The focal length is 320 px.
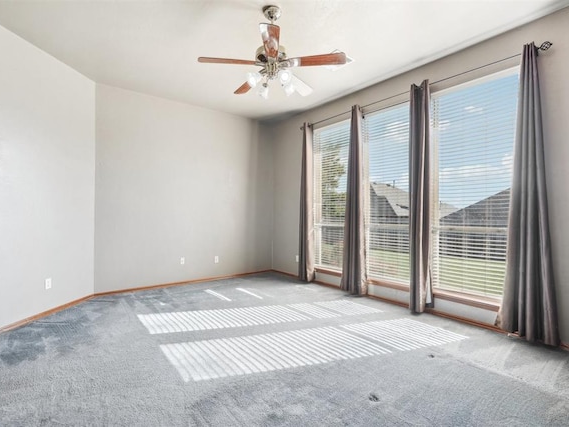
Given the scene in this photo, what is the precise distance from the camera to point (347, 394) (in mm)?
2095

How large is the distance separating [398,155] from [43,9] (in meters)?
4.06

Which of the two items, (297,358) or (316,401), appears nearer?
(316,401)

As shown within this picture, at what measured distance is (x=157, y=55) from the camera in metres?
3.59

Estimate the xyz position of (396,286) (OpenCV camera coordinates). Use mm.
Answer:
(1456, 952, 4268)

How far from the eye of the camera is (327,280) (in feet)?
17.6

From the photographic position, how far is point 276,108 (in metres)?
5.54

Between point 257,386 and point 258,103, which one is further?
point 258,103

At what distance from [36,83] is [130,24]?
4.52 feet

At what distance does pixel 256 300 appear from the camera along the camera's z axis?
4.32m

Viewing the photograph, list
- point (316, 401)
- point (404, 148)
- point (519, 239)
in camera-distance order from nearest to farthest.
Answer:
point (316, 401)
point (519, 239)
point (404, 148)

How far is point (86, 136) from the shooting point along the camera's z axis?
4156 mm

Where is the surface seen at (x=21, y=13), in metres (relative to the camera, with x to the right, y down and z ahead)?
(-2.36, -1.80, 2.81)

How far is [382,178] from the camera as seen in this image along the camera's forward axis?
4510mm

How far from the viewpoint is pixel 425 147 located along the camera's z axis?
3.78m

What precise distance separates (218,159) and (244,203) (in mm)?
955

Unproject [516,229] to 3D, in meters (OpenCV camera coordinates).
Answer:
(2.15, 0.15, 3.08)

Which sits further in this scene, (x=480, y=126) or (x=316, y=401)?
(x=480, y=126)

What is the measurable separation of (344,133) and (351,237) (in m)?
1.68

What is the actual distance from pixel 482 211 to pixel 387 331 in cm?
161

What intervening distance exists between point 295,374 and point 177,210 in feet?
11.8

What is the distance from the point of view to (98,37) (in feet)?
10.5

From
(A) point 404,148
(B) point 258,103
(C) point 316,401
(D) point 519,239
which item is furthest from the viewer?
(B) point 258,103
